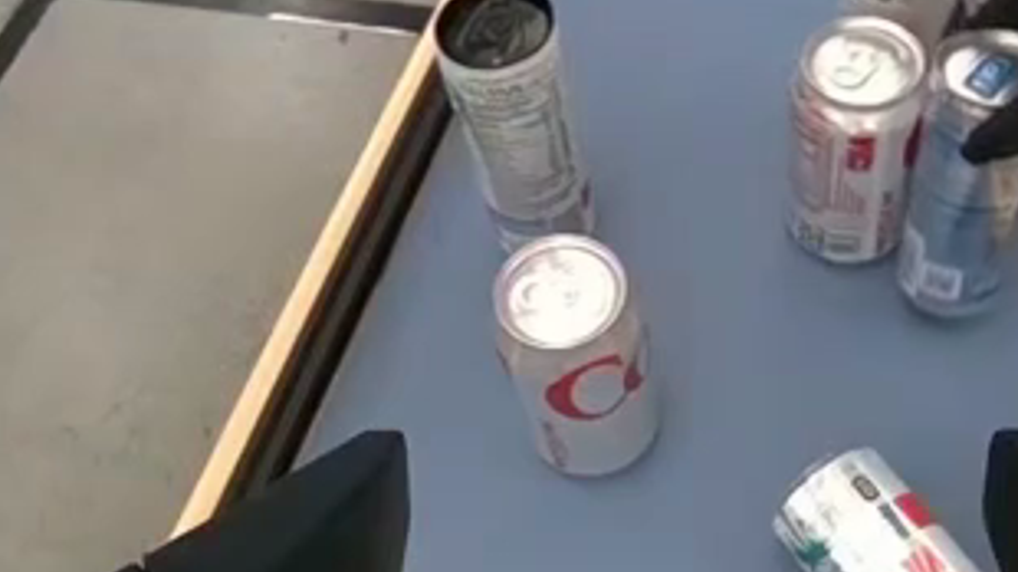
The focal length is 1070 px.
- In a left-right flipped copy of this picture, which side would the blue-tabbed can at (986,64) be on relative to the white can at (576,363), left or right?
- Left.
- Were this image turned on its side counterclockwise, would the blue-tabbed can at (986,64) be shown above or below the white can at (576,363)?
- Above.
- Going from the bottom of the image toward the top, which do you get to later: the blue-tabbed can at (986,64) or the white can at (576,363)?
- The blue-tabbed can.
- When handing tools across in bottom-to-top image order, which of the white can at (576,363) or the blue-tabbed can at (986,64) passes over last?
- The blue-tabbed can.
